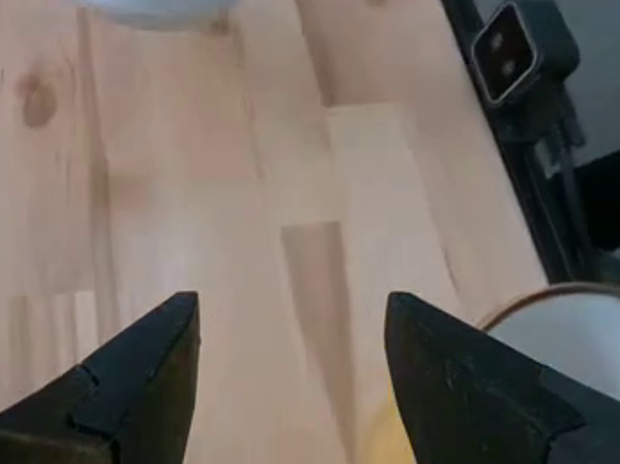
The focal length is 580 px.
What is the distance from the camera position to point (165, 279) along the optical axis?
0.276 metres

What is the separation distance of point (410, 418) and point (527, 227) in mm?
250

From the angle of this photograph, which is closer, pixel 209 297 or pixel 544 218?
pixel 209 297

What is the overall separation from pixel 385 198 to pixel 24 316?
0.624 ft

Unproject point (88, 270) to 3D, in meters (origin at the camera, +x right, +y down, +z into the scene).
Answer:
(-0.107, 0.019, 0.270)

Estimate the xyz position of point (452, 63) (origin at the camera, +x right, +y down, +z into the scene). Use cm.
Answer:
(8.6, -10.3, 36.0)

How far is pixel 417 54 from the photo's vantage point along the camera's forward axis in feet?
1.173

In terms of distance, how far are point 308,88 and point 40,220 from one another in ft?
0.538

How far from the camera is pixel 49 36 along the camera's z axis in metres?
0.315

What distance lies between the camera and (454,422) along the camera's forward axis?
8.3 cm

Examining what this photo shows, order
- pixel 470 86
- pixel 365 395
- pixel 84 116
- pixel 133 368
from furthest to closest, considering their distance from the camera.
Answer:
1. pixel 470 86
2. pixel 84 116
3. pixel 365 395
4. pixel 133 368

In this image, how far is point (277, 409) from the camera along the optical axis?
0.864ft

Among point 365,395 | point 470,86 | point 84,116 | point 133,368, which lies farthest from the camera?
point 470,86

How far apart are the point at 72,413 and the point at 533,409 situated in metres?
0.051

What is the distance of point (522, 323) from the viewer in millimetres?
177

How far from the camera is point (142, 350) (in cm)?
7.8

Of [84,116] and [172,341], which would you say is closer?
[172,341]

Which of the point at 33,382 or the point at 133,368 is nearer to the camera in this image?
the point at 133,368

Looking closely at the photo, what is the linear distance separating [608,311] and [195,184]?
0.636 feet

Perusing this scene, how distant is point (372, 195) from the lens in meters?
0.314

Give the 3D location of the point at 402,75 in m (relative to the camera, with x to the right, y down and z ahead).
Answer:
(0.054, -0.093, 0.349)

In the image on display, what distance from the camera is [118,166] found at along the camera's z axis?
0.293 metres

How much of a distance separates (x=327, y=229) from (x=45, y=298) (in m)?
0.143
